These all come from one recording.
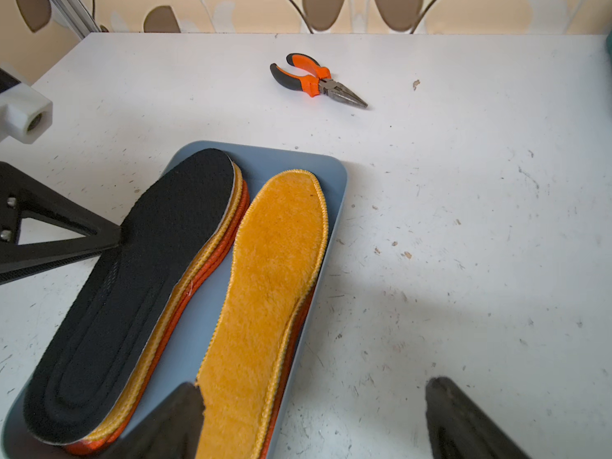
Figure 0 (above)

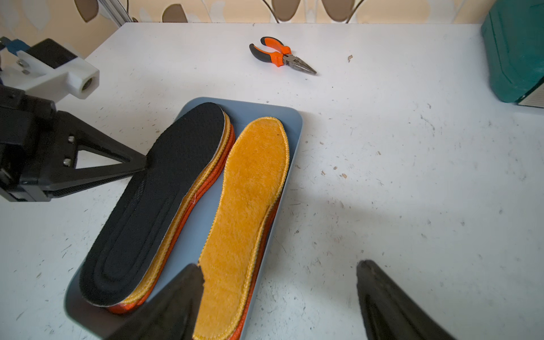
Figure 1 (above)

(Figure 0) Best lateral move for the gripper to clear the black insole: right.
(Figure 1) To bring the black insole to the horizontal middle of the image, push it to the right.
